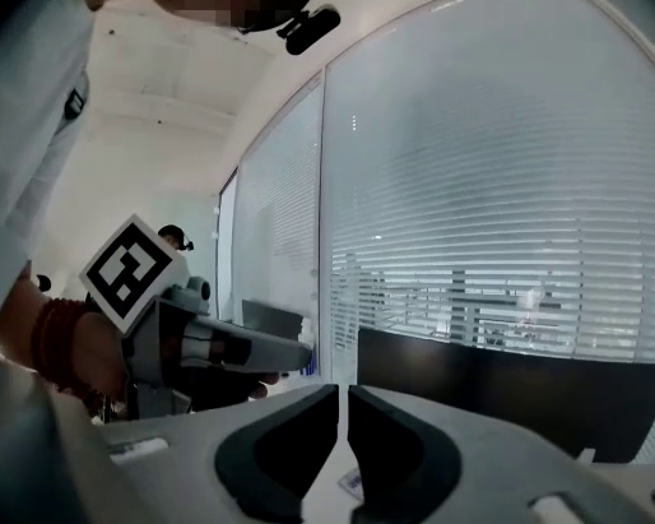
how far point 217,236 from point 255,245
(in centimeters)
~140.9 centimeters.
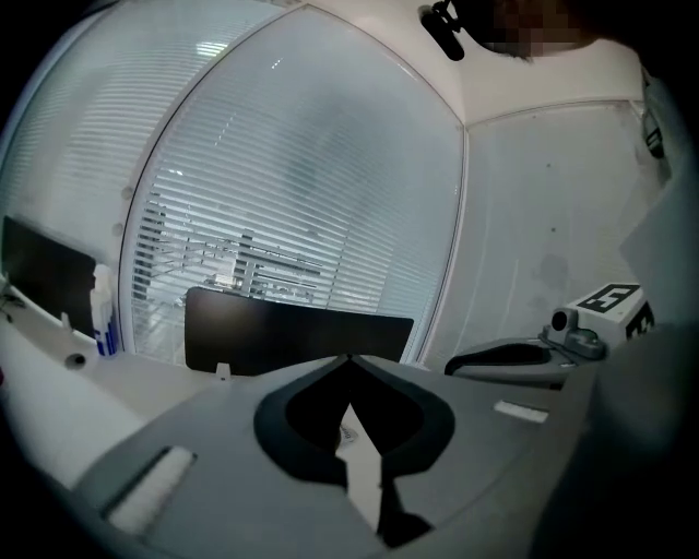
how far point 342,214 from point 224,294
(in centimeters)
~37.4 centimeters.
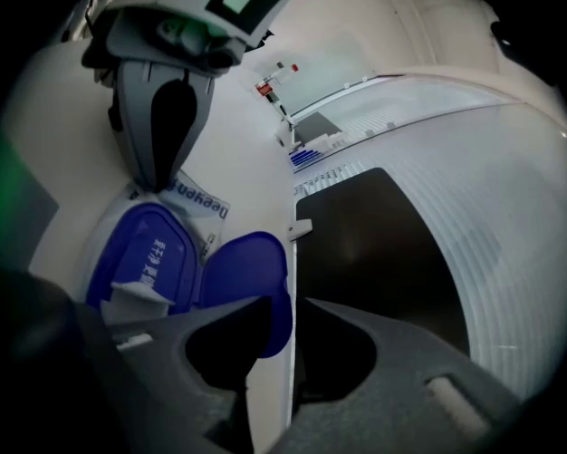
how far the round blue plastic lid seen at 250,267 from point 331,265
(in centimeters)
~15.1 centimeters.
